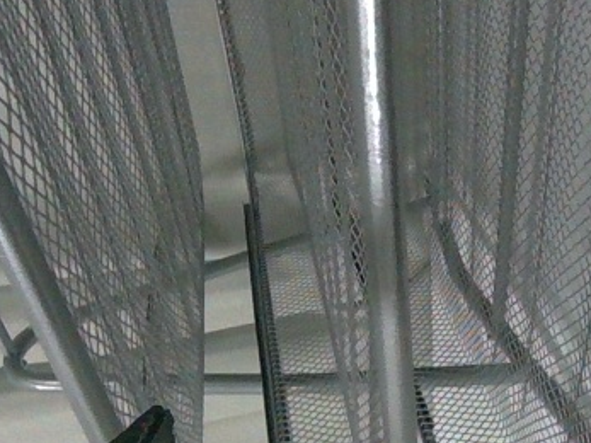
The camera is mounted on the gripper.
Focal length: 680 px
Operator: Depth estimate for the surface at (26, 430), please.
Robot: 19.7 in
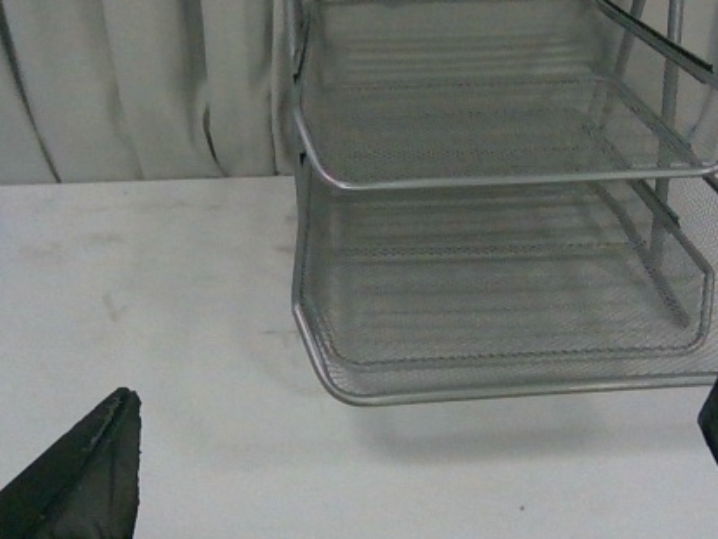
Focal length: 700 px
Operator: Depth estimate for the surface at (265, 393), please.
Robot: 19.0 in
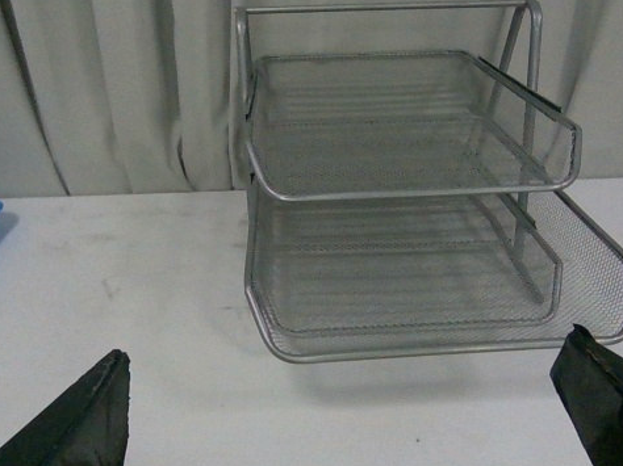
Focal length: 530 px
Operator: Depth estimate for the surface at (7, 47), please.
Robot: 23.3 in
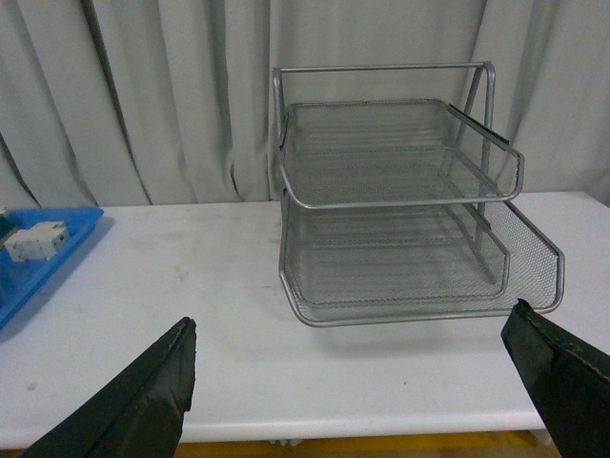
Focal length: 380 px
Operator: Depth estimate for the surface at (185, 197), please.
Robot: 29.0 in
